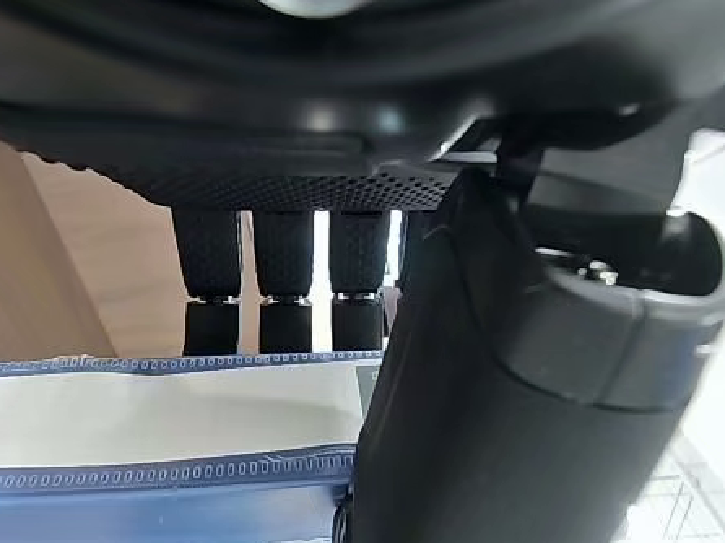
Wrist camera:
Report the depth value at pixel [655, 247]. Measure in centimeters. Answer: 5.9 cm
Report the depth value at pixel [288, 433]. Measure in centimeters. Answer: 9.6 cm
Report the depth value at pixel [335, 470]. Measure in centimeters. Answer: 9.0 cm
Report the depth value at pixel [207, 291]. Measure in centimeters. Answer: 14.9 cm
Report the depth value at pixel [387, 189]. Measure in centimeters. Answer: 10.8 cm
